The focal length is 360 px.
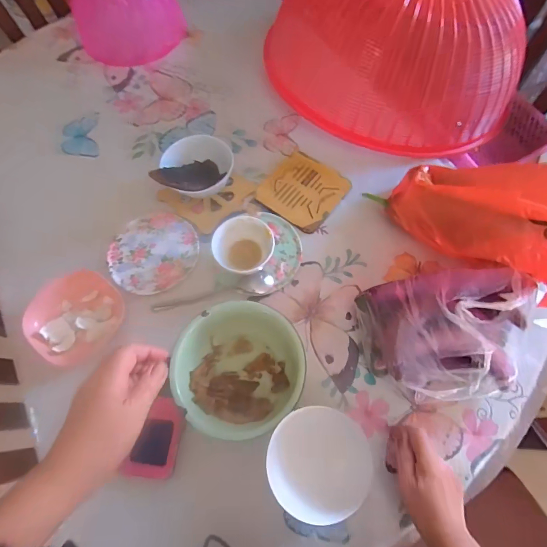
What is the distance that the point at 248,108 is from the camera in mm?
814

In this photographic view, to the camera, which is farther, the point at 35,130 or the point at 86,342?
the point at 35,130

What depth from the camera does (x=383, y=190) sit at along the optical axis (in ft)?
2.282

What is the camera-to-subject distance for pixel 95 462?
0.293 metres

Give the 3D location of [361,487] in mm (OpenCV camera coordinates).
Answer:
(106, 258, 431)

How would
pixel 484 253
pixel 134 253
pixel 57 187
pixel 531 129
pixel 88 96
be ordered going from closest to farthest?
pixel 484 253 < pixel 134 253 < pixel 57 187 < pixel 88 96 < pixel 531 129

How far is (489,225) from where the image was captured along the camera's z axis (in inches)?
19.53

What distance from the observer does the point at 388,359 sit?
493 mm

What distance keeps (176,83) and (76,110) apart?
0.780 ft

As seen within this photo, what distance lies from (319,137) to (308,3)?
0.840 ft

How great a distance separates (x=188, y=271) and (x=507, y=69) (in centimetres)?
73.5

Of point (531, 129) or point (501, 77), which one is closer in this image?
point (501, 77)

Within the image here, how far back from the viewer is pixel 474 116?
2.345 ft

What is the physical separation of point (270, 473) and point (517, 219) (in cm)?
45.4

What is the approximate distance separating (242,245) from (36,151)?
1.688 ft

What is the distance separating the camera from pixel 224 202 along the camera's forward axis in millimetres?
692

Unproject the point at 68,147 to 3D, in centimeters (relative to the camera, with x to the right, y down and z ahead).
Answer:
(-44.4, -27.2, 77.6)

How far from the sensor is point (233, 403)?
20.42 inches

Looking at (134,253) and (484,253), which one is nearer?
(484,253)

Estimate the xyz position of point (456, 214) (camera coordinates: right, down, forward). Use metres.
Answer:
(0.269, -0.086, 0.529)

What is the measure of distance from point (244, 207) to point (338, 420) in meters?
0.415

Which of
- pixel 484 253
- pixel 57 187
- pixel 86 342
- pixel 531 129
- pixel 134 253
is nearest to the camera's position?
pixel 484 253

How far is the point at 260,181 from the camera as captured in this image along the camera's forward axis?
2.325ft
